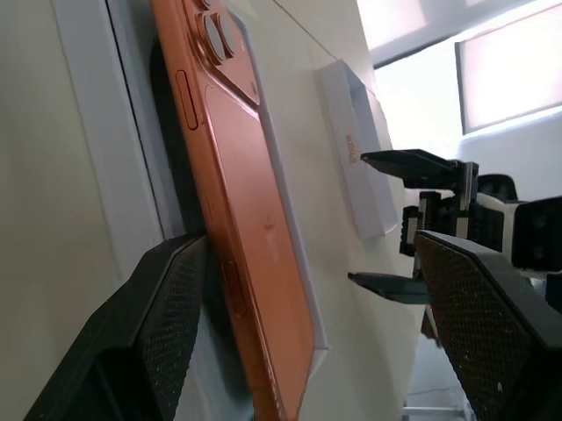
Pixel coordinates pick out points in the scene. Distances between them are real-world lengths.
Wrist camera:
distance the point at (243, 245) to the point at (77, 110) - 67mm
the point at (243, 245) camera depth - 103mm
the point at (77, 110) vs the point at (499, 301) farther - the point at (77, 110)
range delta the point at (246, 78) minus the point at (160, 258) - 64mm
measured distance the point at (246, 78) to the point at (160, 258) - 91mm
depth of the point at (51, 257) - 93mm
